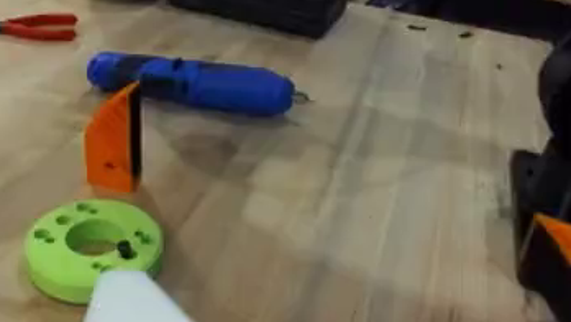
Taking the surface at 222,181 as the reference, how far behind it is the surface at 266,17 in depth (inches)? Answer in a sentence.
The surface at 266,17 sits 12.4 inches further back.
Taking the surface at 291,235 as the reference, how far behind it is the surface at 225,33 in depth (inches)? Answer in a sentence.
The surface at 225,33 sits 13.4 inches further back.
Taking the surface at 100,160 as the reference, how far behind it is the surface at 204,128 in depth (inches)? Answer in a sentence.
The surface at 204,128 sits 4.4 inches further back.
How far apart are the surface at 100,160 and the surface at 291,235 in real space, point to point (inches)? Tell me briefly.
Looks like 6.2 inches.
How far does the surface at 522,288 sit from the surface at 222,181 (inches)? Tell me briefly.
9.6 inches
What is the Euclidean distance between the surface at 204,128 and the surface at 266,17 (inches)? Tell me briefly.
approx 11.6 inches
